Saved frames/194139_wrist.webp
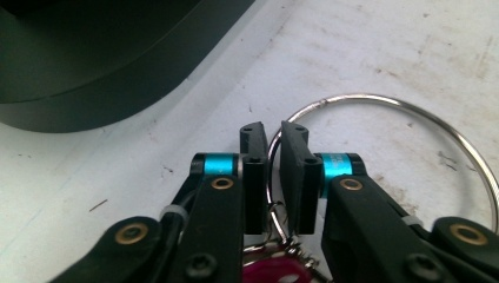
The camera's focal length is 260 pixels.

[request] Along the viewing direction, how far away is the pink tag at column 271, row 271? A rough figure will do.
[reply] 0.08 meters
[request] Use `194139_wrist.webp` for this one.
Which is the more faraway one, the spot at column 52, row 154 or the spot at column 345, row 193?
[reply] the spot at column 52, row 154
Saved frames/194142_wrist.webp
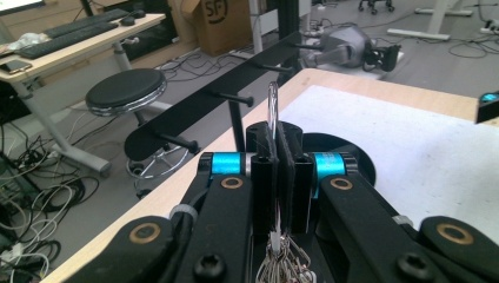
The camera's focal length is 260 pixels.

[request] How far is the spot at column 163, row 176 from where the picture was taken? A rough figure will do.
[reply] 1.30 meters
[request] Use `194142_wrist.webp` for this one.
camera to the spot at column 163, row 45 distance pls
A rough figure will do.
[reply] 2.55 meters
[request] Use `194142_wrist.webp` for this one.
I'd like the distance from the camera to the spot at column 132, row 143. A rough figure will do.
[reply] 0.18 meters
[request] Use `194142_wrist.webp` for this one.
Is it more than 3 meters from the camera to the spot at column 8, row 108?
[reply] no
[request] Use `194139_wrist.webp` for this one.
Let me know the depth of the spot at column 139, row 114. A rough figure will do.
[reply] 0.12 meters
